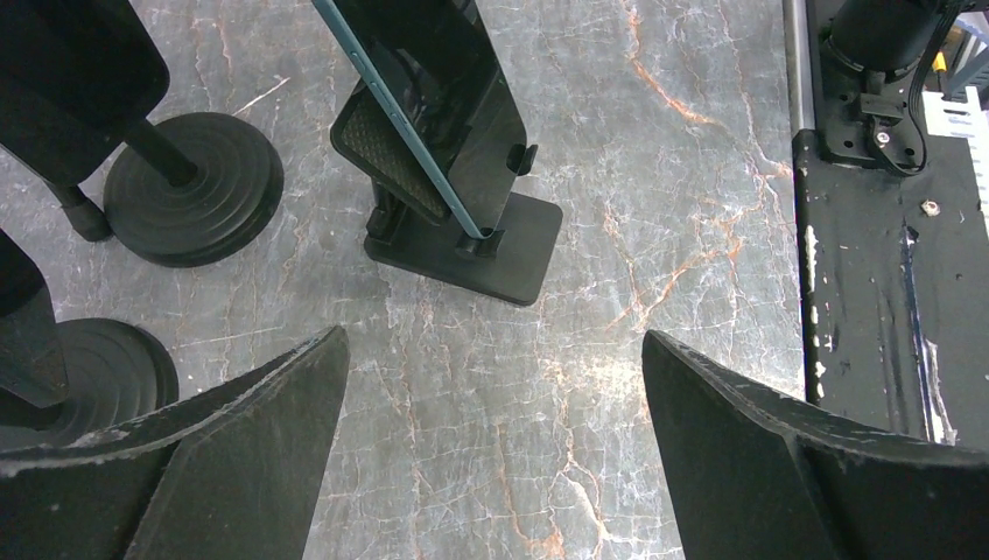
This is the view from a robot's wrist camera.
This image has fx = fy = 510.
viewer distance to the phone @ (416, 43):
19.6 cm.
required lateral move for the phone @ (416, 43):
Left.
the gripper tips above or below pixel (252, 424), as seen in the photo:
Above.
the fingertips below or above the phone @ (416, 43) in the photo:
Below.
